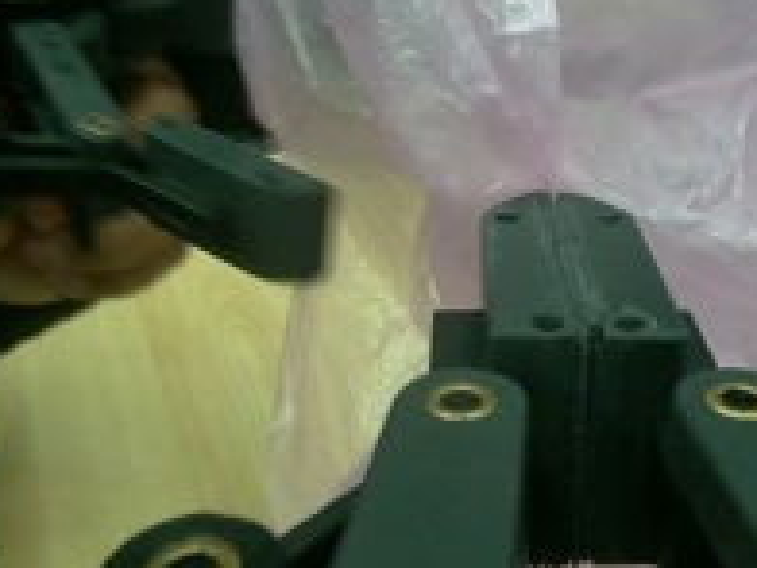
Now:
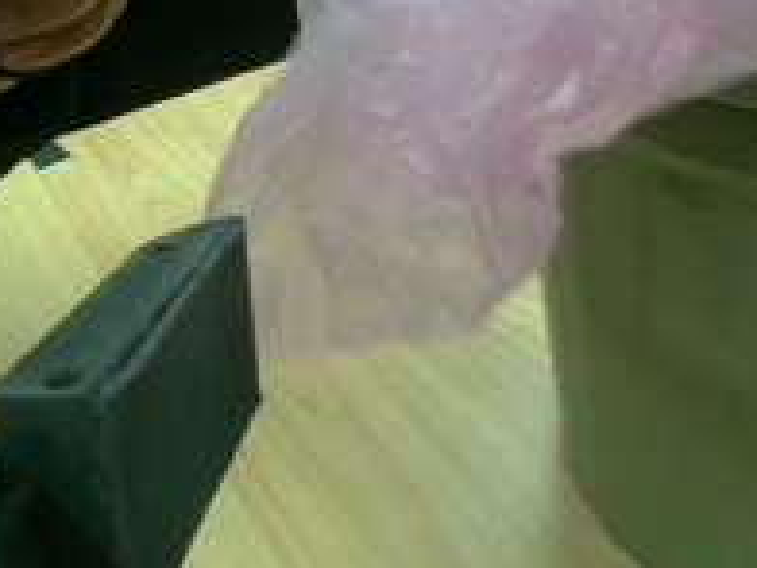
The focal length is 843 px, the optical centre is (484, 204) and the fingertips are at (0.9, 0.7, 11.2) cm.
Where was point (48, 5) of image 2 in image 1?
[100, 254]
